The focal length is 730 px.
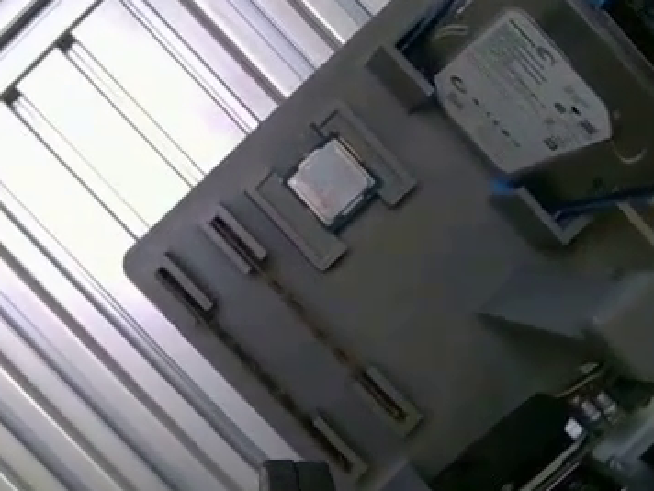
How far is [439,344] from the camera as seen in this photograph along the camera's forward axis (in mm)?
376

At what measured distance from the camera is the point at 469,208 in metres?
0.378

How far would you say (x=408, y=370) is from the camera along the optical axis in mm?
373

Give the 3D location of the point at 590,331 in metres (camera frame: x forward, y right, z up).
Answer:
(0.253, 0.088, -0.029)

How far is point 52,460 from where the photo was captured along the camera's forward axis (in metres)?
0.360

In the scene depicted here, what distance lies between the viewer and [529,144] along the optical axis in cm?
32.5

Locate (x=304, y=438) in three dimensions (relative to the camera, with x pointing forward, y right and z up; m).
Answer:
(0.360, -0.012, -0.097)

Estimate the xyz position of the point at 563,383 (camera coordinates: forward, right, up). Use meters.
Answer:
(0.383, 0.120, -0.071)

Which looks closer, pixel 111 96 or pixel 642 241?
pixel 111 96

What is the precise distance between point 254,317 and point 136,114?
0.119 m

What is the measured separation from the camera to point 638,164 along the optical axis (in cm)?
27.5

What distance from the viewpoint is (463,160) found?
1.239 ft

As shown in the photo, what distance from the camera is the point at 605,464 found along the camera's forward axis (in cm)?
38.4

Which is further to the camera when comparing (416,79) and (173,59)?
(173,59)

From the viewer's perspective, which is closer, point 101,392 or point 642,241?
point 101,392

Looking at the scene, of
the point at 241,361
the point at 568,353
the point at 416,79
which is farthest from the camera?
the point at 568,353

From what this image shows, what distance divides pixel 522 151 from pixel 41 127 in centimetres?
23.4

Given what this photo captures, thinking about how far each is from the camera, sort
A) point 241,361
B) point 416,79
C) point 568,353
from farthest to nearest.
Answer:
point 568,353
point 241,361
point 416,79

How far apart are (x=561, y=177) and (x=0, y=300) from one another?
10.83 inches

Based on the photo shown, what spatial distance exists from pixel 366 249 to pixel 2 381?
20.0 cm

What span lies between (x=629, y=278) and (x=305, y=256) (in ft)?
0.517

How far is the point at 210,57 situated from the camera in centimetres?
37.1

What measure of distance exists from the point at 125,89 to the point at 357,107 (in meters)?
0.117
